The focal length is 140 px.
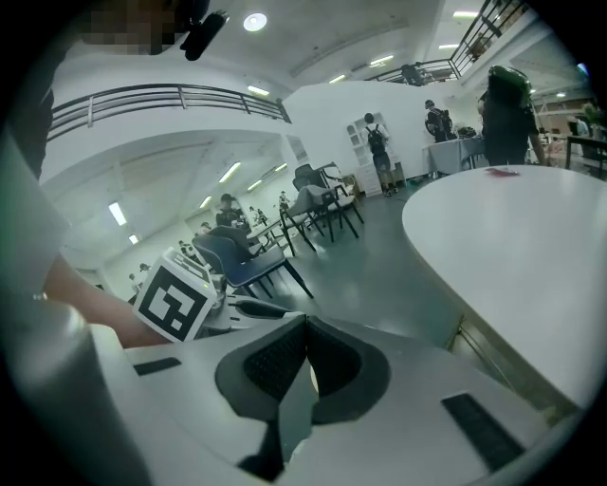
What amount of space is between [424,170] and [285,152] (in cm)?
370.1

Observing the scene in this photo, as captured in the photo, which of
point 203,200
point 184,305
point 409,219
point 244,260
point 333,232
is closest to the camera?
point 184,305

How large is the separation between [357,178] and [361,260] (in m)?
3.26

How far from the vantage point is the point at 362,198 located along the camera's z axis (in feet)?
11.36

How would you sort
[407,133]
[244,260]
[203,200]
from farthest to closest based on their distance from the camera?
[203,200] > [407,133] > [244,260]

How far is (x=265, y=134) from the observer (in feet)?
9.40

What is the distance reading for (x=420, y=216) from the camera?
0.16 metres

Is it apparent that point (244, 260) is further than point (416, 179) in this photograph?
No

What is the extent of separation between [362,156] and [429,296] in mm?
3813

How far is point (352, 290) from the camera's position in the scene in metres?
1.02

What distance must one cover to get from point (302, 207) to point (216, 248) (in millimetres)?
1100

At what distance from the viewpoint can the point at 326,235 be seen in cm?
223.7

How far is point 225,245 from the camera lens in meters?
1.10

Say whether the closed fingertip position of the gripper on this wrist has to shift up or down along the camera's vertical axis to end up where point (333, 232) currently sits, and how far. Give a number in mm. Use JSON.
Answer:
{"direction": "up", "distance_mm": 248}

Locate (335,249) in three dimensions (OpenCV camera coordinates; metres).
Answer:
(0.358, 0.059, 1.710)

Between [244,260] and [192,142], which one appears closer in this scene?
[244,260]

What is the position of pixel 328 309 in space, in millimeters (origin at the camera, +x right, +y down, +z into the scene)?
(162, 466, 956)

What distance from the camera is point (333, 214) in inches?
122.32

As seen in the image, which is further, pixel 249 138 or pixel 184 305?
pixel 249 138

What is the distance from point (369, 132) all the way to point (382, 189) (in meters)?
1.39

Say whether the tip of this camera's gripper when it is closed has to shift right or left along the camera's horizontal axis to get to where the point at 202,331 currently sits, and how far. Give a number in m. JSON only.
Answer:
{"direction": "left", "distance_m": 0.091}

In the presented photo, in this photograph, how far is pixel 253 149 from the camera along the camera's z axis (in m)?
3.74

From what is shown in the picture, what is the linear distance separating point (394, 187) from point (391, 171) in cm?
38.9

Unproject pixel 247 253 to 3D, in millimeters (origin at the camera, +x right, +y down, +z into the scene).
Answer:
(-565, 92, 1313)

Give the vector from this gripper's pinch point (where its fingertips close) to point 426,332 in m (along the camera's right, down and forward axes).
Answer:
(0.608, 0.388, 0.410)

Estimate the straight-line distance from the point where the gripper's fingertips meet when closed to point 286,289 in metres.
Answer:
1.37

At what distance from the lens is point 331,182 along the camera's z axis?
2.98 metres
